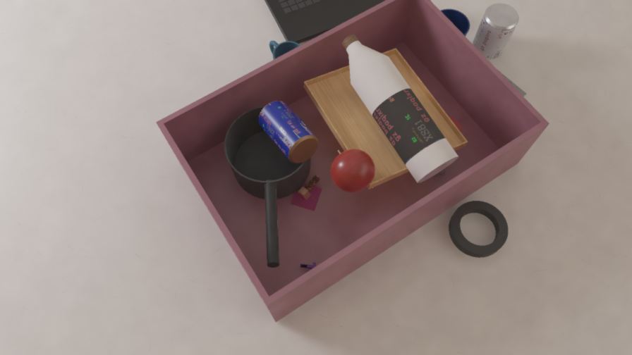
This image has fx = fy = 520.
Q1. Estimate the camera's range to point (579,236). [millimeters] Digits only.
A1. 1036

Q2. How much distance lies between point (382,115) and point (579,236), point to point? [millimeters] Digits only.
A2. 470

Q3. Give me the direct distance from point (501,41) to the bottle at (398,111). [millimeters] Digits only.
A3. 383

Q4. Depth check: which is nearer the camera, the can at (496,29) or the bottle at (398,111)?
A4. bottle

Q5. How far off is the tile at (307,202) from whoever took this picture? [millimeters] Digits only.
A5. 1067

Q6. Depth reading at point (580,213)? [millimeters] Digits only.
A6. 1056

